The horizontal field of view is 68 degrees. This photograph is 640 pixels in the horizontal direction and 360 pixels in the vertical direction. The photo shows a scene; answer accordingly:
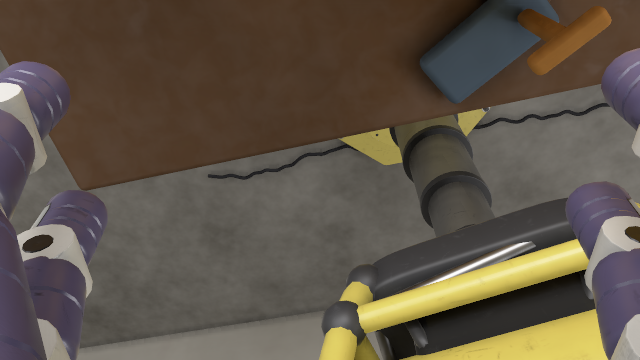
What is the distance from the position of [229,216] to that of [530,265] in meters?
1.448

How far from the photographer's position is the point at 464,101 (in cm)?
73.3

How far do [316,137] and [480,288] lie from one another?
1.209 feet

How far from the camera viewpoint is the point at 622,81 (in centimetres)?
17.0

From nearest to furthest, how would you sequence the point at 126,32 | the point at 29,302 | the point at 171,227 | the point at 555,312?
the point at 29,302 → the point at 555,312 → the point at 126,32 → the point at 171,227

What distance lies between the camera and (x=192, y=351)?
2.036 metres

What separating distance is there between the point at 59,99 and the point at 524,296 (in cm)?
50.2

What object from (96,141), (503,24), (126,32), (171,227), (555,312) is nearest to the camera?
(555,312)

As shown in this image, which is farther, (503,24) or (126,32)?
(126,32)

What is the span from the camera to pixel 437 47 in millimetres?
670

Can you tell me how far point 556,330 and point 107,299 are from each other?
2.010 meters

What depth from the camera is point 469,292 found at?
508mm

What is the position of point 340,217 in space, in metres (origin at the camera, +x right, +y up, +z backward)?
(0.078, -0.144, -1.813)

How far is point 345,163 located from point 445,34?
1.028 meters

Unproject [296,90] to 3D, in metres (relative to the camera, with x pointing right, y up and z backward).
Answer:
(-0.036, 0.138, -0.732)

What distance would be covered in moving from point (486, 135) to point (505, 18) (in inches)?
40.95

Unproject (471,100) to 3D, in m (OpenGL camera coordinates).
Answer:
(0.234, 0.123, -0.732)

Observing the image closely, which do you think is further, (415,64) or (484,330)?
(415,64)

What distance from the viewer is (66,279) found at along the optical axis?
0.167 m

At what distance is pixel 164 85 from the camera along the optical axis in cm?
73.4

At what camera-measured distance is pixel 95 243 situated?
20.4cm

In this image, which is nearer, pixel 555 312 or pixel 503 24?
pixel 555 312

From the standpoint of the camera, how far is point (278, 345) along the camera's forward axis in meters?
1.949
